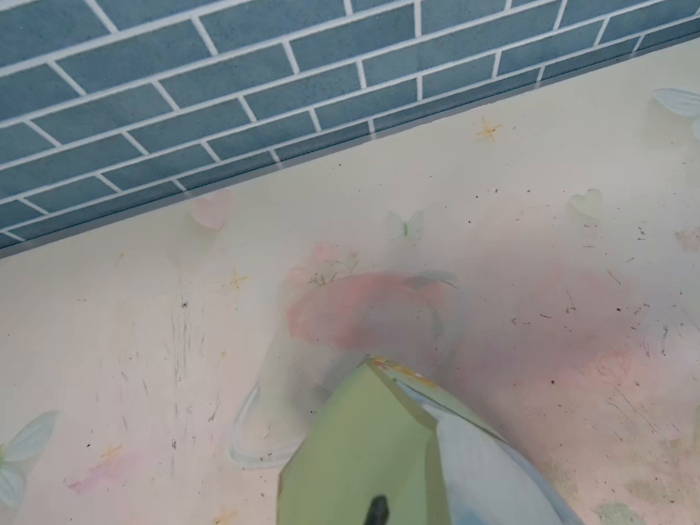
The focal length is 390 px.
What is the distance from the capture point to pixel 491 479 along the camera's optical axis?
0.214 ft

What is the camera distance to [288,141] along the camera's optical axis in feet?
1.622

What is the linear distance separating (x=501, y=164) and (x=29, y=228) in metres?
0.580

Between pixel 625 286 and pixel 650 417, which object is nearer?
pixel 650 417

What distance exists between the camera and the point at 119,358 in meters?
0.449

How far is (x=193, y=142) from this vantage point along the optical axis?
0.467 m

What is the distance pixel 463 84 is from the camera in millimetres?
467

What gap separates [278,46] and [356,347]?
0.278m

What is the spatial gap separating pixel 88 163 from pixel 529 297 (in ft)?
1.604

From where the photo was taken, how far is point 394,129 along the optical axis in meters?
0.492

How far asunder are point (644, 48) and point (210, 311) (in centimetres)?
60.3

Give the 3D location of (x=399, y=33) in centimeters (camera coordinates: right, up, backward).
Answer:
(5.1, 20.8, -39.2)

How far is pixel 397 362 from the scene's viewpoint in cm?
38.2

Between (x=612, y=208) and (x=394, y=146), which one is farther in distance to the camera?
(x=394, y=146)

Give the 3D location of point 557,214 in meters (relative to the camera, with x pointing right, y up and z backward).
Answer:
(0.224, 0.047, -0.400)

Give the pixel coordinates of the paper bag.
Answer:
[392,477]

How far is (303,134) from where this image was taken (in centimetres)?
48.9

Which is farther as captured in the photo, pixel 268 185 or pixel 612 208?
pixel 268 185
